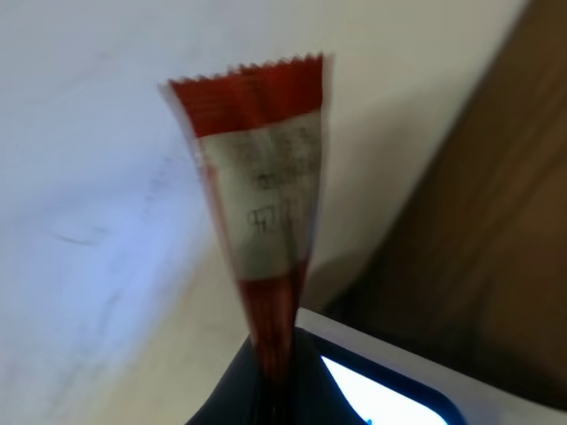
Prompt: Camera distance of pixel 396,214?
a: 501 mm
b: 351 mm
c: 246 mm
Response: c

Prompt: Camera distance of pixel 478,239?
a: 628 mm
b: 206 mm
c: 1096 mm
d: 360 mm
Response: b

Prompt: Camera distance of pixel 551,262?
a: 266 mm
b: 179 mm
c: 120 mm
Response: b

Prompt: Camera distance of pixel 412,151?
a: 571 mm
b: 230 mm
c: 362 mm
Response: b

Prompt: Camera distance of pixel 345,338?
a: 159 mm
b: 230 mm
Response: a

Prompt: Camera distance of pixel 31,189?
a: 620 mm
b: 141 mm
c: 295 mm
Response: b

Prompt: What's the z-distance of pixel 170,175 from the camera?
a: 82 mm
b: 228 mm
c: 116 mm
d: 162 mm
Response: d

